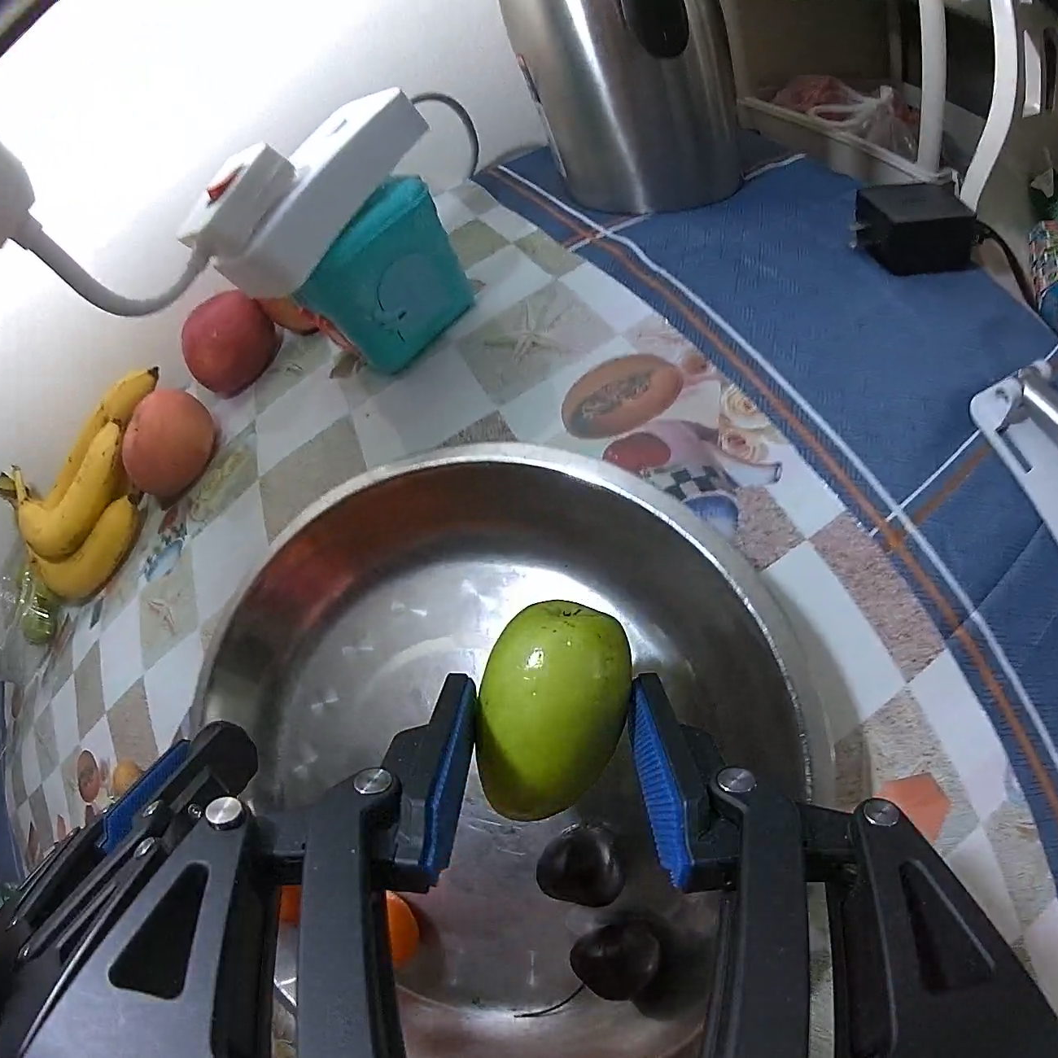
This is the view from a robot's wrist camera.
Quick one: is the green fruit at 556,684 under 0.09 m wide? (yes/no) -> yes
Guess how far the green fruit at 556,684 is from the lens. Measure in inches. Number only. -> 4.2
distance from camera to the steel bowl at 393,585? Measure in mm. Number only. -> 194
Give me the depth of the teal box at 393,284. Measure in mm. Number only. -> 205
